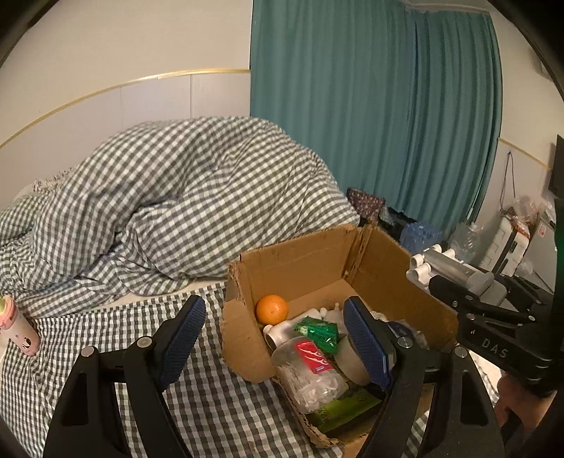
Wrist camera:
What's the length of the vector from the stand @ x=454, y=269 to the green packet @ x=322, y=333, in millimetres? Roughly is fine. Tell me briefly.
I'd say 187mm.
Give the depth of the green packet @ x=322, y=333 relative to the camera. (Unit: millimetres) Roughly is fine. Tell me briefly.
Depth: 271mm.
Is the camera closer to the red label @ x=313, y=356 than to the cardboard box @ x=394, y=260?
yes
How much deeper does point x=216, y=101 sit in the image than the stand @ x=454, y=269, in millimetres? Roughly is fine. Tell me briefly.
About 833mm.
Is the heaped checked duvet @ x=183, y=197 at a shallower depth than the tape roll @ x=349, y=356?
no
